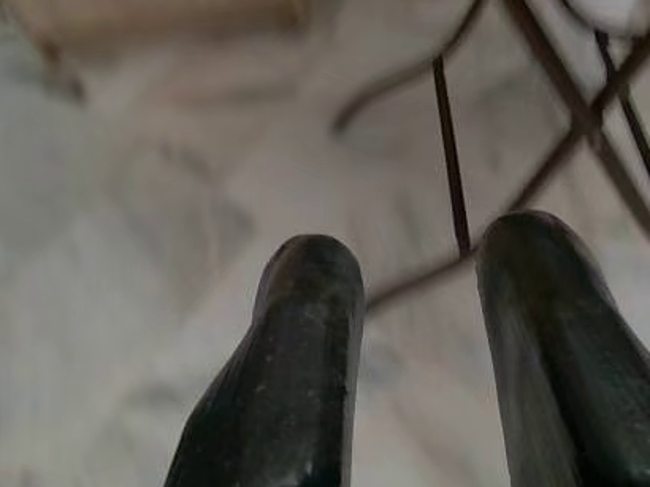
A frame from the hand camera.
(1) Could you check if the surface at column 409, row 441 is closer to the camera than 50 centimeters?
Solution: No
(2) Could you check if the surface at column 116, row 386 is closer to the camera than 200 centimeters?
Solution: Yes
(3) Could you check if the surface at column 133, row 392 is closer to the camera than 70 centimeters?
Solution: No
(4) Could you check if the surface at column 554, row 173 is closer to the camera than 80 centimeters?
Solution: Yes
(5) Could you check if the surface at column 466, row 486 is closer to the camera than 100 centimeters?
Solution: Yes
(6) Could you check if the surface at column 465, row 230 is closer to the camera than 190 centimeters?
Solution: Yes
